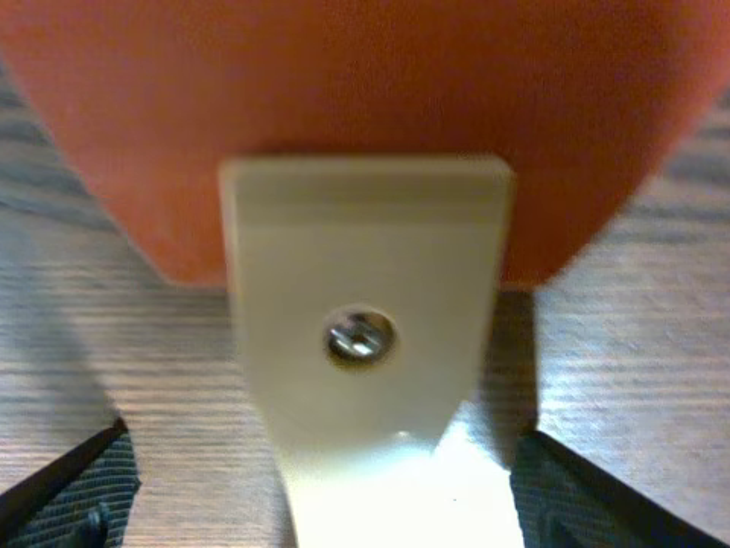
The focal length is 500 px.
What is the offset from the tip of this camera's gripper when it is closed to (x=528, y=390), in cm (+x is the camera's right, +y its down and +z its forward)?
(3.9, -1.3, 0.0)

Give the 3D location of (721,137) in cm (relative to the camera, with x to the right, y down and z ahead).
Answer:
(5.2, -2.0, 7.7)

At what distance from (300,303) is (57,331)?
0.05m

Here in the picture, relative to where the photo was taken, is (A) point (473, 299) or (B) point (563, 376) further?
(B) point (563, 376)

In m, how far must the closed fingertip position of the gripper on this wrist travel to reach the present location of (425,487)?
0.03

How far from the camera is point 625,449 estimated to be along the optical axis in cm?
10.3

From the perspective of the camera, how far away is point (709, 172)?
7.9 cm

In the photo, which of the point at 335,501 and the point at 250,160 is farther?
the point at 335,501

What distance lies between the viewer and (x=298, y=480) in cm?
7.8

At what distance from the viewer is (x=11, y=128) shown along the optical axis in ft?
0.22

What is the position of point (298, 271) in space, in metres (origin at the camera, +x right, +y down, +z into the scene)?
(-0.008, 0.000, 0.062)

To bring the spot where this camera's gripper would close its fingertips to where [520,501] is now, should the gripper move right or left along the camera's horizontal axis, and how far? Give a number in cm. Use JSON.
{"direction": "right", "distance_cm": 3.8}

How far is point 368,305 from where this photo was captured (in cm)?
6.5

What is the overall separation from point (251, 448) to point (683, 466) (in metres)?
0.09

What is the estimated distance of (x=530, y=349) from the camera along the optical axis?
0.09 m

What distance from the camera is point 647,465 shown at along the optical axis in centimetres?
10.5

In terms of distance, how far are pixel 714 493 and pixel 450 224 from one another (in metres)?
0.10

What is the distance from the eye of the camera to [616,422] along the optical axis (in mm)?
99

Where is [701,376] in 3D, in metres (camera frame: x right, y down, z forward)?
(0.061, 0.019, 0.096)

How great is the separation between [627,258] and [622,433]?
0.125 ft

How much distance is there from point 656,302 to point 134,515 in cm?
11.0

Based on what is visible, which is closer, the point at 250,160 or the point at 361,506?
the point at 250,160

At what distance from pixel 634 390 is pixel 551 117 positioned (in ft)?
0.20

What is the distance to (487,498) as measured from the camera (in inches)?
4.16
